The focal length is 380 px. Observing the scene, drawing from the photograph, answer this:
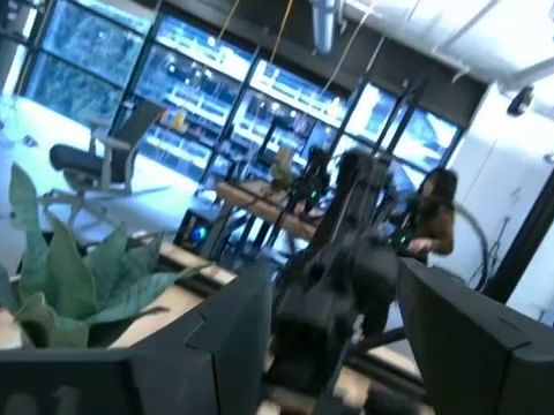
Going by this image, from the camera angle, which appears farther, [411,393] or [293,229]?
[293,229]

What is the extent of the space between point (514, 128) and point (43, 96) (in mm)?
5465

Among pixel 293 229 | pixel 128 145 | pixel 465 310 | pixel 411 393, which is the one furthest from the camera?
pixel 128 145

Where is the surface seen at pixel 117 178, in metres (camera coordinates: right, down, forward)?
(-1.087, -0.201, 2.610)

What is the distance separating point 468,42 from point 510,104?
0.971 metres

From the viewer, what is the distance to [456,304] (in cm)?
7.2

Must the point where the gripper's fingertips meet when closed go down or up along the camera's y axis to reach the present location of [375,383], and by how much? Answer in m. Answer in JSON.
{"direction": "down", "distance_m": 0.336}

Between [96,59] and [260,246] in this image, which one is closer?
[260,246]

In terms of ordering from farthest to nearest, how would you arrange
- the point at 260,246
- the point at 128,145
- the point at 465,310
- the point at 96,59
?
the point at 96,59, the point at 260,246, the point at 128,145, the point at 465,310

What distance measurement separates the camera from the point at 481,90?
14.284 feet

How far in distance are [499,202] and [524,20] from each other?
1.985m

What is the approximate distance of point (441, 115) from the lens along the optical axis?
4.424 m

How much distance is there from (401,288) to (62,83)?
16.831 feet

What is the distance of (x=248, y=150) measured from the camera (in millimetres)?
4388

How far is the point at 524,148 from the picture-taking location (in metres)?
4.201

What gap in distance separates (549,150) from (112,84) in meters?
5.094

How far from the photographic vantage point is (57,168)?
250.5 cm

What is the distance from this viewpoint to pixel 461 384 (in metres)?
0.069

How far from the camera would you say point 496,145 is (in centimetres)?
425.9

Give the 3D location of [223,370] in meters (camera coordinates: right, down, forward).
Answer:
(-0.009, 0.027, 0.063)

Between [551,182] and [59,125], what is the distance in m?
4.844

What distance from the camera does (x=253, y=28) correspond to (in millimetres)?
4259

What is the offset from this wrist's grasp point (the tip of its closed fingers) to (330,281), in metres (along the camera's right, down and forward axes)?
(0.028, 0.041, 0.198)

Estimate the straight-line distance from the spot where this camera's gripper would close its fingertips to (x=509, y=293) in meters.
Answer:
0.743

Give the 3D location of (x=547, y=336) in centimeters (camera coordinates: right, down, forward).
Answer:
(4.5, 2.1, 5.9)

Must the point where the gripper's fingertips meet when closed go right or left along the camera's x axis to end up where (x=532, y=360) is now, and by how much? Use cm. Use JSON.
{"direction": "right", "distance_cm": 2.0}

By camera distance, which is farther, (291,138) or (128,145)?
(291,138)
